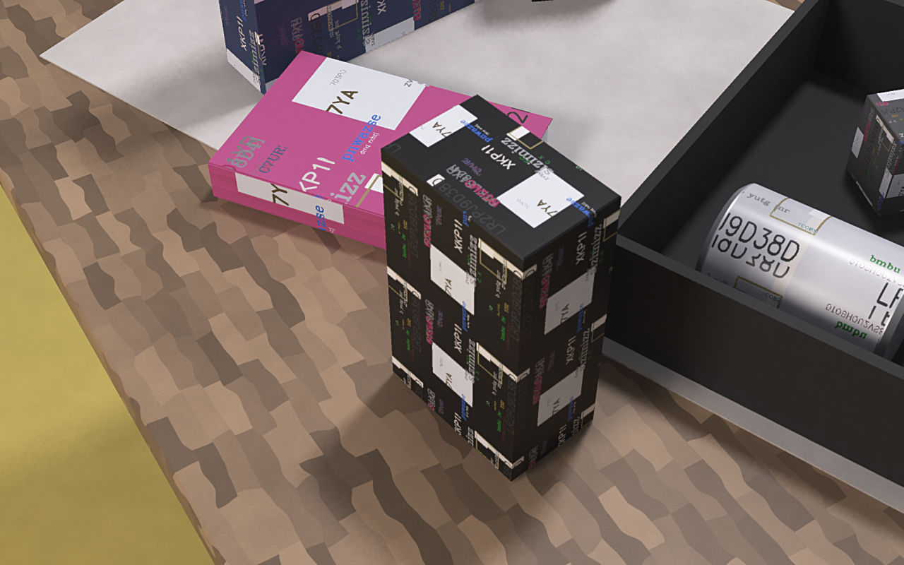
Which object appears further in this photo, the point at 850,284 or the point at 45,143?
the point at 45,143

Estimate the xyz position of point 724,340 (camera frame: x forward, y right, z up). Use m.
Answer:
(0.687, 0.144, -0.030)

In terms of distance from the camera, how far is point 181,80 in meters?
0.907

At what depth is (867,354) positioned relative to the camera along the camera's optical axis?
63.9cm

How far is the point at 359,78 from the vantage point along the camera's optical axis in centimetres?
86.4

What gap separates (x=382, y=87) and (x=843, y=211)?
30.6cm

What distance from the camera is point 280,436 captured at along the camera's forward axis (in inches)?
27.57

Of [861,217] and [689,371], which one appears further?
[861,217]

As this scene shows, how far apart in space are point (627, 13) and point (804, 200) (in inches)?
8.82

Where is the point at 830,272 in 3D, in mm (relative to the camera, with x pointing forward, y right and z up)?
(682, 198, 5)

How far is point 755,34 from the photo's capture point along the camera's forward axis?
942 mm

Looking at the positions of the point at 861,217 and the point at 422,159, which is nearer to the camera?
the point at 422,159

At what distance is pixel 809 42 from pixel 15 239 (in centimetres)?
122.8

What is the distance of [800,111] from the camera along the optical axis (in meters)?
0.879

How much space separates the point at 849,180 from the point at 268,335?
0.381m

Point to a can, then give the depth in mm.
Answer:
(809, 267), 686 mm

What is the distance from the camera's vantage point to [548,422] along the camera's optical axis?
26.33 inches

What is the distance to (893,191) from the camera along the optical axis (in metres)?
0.794
